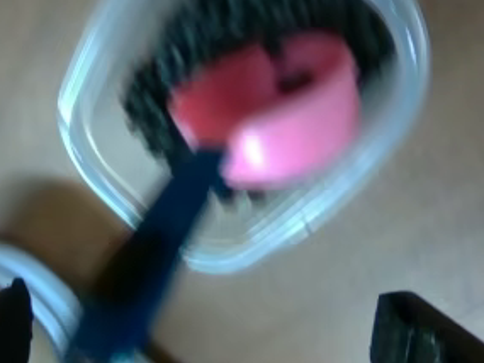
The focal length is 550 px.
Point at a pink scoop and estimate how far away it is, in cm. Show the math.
Position in the image: (270, 107)
Edge pixels: (200, 145), (355, 75)
Size in pixels = sqrt((355 - 200)^2 + (145 - 75)^2) = 170 px
Real size ≈ 6.9 cm
Depth = focal length * real size / size in pixels = 550 * 6.9 / 170 = 22.3 cm
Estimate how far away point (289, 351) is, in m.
0.355
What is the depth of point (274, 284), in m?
0.338
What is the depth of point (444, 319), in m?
0.079
